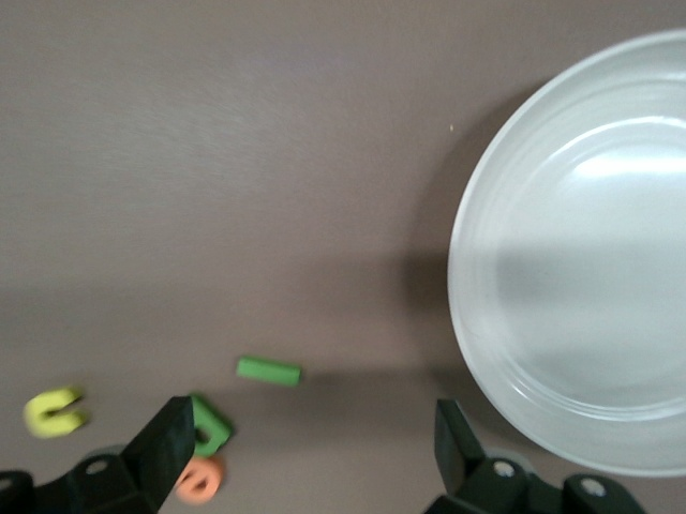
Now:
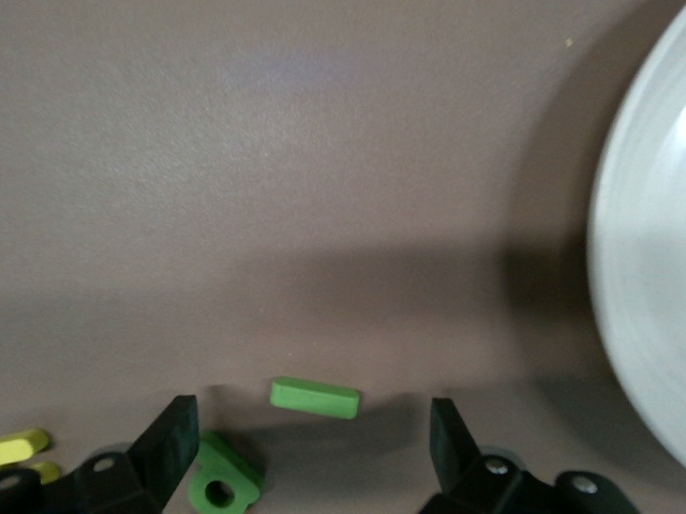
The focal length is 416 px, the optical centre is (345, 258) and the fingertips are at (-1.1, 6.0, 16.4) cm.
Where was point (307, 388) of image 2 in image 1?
[263, 364]
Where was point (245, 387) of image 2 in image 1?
[220, 361]
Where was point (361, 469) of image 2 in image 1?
[300, 423]
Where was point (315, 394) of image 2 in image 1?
[269, 369]
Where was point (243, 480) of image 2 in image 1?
[215, 428]
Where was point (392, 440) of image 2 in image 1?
[323, 403]
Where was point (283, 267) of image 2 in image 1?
[252, 273]
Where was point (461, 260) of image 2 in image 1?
[374, 275]
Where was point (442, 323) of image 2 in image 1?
[360, 320]
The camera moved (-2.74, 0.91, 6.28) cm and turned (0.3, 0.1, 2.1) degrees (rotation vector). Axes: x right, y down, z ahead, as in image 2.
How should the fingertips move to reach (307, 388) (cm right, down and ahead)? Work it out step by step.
Same point in image 1: (263, 364)
Lens distortion: small
Corrected for the turn = (263, 364) rotated by (-0.3, -0.1, -2.1) degrees = (266, 369)
Disparity in x = 266 − 307 = -41 px
Pixels from centre = 266 − 345 = -79 px
Depth = (focal length × move right − pixels from centre × move ahead) ÷ disparity = (416 × (-2.74) − (-79) × 6.28) ÷ (-41) = (-1139.84 − (-496.12)) ÷ (-41) = -643.72 ÷ (-41) = 15.7 cm
Right of the camera = (x − centre x) × depth ÷ focal length = (307 − 345) × 15.7 ÷ 416 = -1.4 cm
Down from the camera = (y − centre y) × depth ÷ focal length = (388 − 258) × 15.7 ÷ 416 = 4.9 cm
From the fingertips = (right, down, depth) − fingertips = (-1.4, 4.9, 15.7) − (-1.1, 6.0, 16.4) = (-0.3, -1.1, -0.7) cm
Between the fingers? maybe
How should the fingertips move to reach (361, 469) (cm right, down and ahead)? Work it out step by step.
Same point in image 1: (300, 423)
Lens distortion: small
Corrected for the turn = (300, 423) rotated by (-0.3, -0.1, -2.1) degrees = (305, 427)
Disparity in x = 305 − 361 = -56 px
Pixels from centre = 305 − 345 = -40 px
Depth = (focal length × move right − pixels from centre × move ahead) ÷ disparity = (416 × (-2.74) − (-40) × 6.28) ÷ (-56) = (-1139.84 − (-251.2)) ÷ (-56) = -888.64 ÷ (-56) = 15.9 cm
Right of the camera = (x − centre x) × depth ÷ focal length = (361 − 345) × 15.9 ÷ 416 = 0.6 cm
Down from the camera = (y − centre y) × depth ÷ focal length = (469 − 258) × 15.9 ÷ 416 = 8.1 cm
From the fingertips = (right, down, depth) − fingertips = (0.6, 8.1, 15.9) − (-1.1, 6.0, 16.4) = (1.7, 2.1, -0.5) cm
Between the fingers? no
